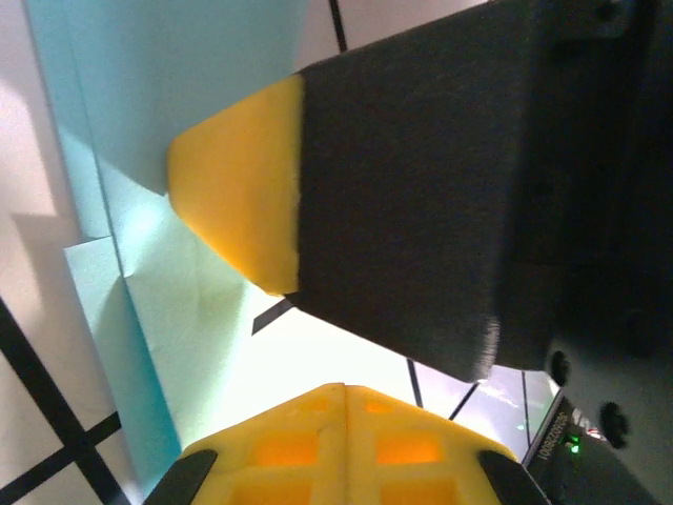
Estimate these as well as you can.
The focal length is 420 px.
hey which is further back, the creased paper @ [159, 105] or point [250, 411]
Point [250, 411]
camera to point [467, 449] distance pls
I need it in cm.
6.5 cm
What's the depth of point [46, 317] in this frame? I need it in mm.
74 mm
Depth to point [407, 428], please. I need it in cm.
7.2 cm
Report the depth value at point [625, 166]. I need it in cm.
6.1 cm
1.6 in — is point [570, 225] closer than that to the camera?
No
